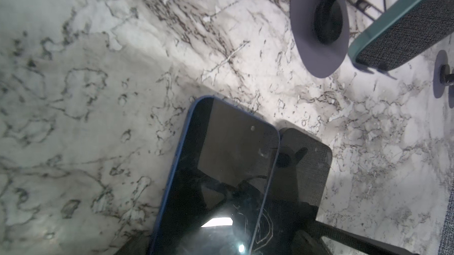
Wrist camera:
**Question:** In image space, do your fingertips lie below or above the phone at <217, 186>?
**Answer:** below

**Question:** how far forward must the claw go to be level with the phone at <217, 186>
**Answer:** 2.1 cm

